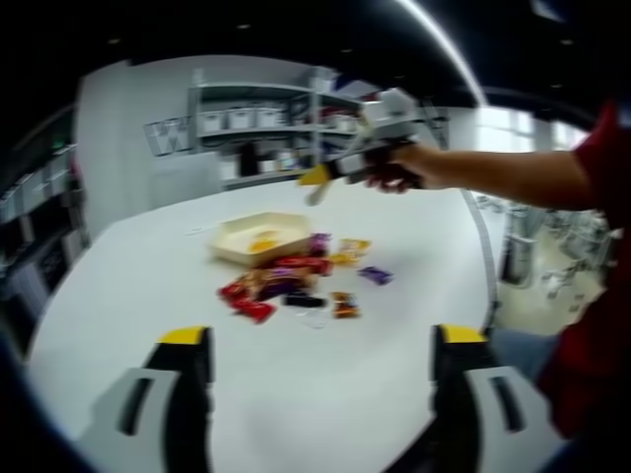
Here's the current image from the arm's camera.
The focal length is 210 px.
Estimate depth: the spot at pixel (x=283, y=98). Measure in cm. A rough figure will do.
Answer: Roughly 247 cm.
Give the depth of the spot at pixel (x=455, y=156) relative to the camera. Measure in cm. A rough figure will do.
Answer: Looks like 22 cm.
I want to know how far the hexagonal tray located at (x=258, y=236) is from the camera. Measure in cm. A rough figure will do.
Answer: It's 38 cm away.
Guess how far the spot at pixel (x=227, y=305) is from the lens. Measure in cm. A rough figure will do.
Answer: Somewhere near 24 cm.
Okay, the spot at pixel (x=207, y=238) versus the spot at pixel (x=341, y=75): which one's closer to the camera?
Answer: That's the spot at pixel (x=207, y=238).
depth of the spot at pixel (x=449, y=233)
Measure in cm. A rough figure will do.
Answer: 44 cm or so.
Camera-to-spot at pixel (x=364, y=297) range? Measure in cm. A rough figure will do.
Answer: It's about 25 cm away.
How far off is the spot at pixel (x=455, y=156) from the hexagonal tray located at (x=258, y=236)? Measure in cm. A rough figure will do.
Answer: Approximately 36 cm.
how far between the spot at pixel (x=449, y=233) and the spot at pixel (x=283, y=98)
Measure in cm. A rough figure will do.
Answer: Approximately 297 cm.
